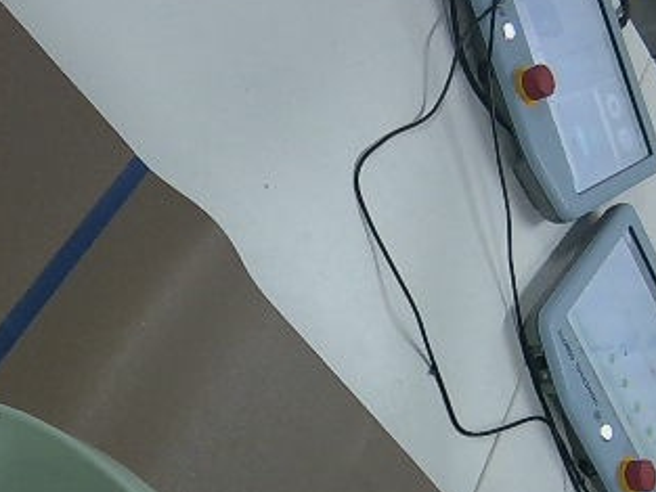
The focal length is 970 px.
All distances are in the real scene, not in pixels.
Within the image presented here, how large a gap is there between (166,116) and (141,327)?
0.208m

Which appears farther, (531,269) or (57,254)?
(531,269)

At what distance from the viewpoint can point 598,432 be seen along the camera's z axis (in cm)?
83.6

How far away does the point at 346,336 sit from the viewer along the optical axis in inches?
27.30

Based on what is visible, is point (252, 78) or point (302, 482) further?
point (252, 78)

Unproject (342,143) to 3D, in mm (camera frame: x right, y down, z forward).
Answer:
(10, -75, 731)

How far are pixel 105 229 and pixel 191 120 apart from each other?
0.661 ft

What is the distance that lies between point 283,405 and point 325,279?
0.656 ft

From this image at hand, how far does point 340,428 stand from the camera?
526 millimetres

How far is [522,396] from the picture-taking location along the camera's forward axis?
823 mm

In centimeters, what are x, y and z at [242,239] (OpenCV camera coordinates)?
(-5.7, -0.4, 64.4)

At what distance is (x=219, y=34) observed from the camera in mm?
665

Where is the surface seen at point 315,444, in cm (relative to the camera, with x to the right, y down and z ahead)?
(-0.6, 10.5, 51.1)

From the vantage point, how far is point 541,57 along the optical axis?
893 millimetres

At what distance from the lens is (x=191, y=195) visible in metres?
0.622

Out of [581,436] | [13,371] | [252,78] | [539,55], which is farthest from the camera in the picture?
[539,55]

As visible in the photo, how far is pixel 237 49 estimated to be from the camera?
0.675 meters

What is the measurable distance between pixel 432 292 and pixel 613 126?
301 millimetres

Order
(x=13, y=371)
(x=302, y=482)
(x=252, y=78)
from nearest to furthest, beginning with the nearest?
(x=13, y=371)
(x=302, y=482)
(x=252, y=78)

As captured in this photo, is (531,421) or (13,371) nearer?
(13,371)

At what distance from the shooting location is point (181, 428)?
0.454m

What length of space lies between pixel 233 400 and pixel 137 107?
217 millimetres

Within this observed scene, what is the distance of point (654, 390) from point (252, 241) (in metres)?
0.463
